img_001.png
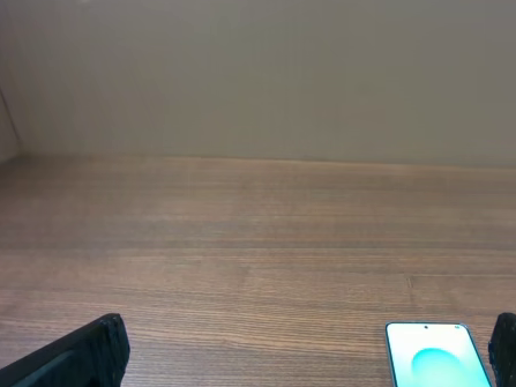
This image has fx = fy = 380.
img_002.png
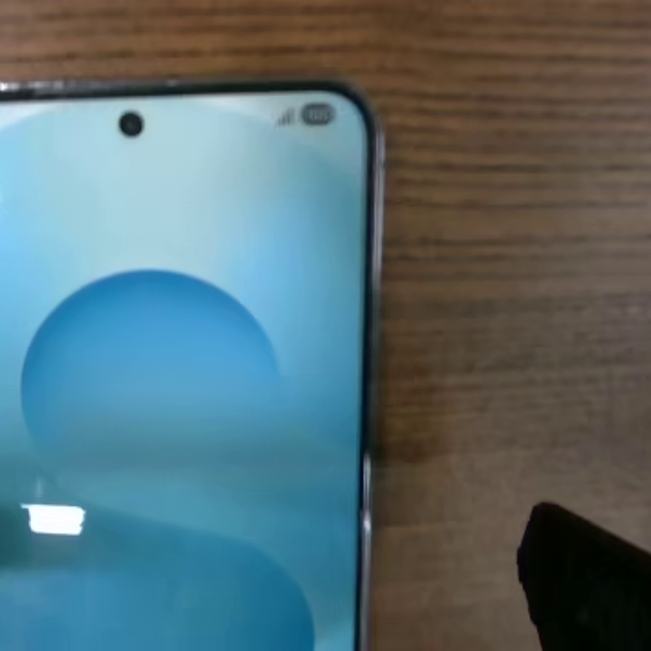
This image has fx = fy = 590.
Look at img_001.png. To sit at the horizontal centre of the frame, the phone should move left.
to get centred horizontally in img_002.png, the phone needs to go right.
